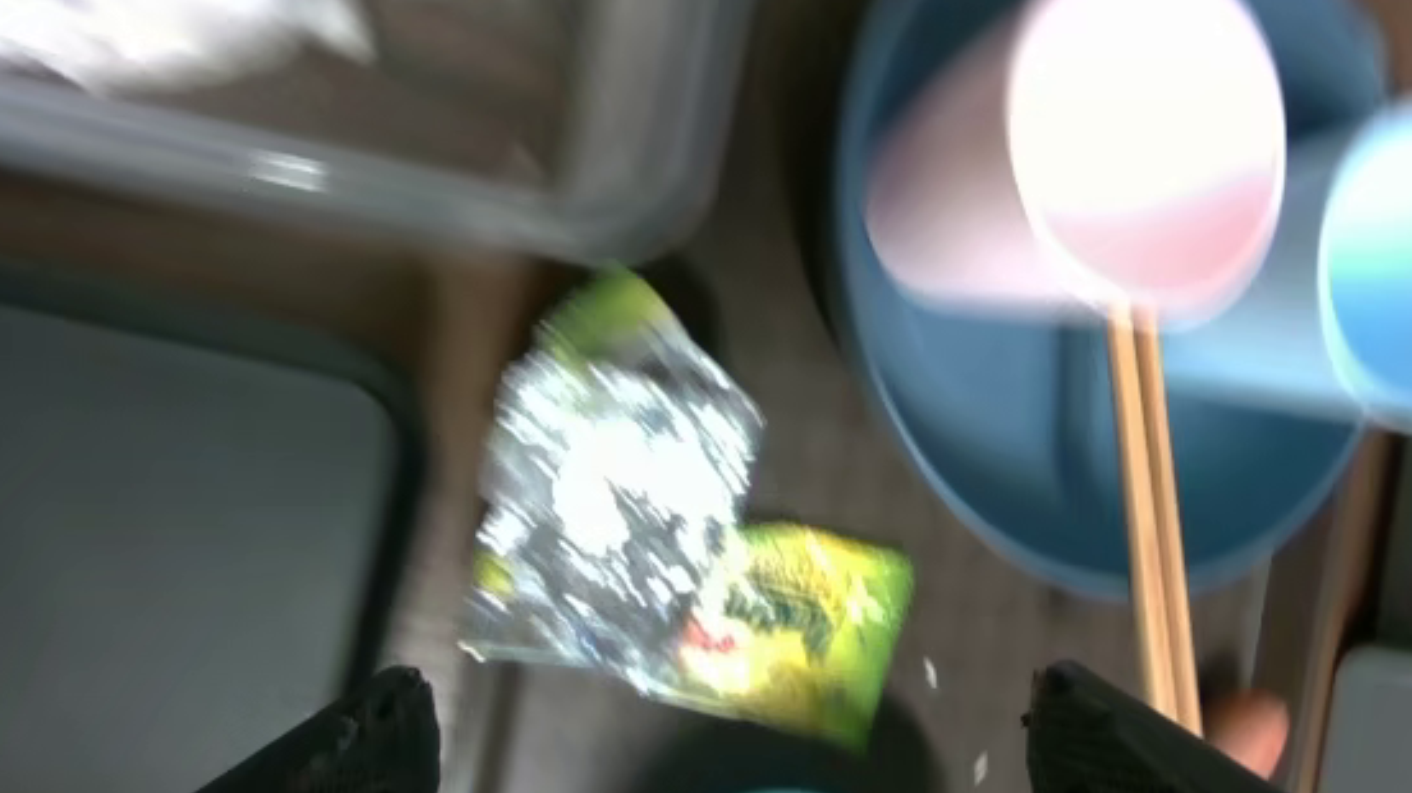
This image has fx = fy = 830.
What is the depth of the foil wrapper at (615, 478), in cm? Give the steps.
True size ≈ 6.4 cm
Edge pixels: (490, 452), (740, 505)
Size in pixels = √((740 - 490)² + (505 - 452)²) = 256 px
Depth = focal length · true size / size in pixels = 830 · 6.4 / 256 = 20.8 cm
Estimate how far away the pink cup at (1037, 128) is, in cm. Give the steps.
True size ≈ 8.8 cm
Edge pixels: (900, 120), (1286, 143)
Size in pixels = √((1286 - 900)² + (143 - 120)²) = 387 px
Depth = focal length · true size / size in pixels = 830 · 8.8 / 387 = 18.9 cm
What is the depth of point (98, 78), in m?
0.18
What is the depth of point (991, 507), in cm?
23.9
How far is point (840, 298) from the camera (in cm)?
21.4
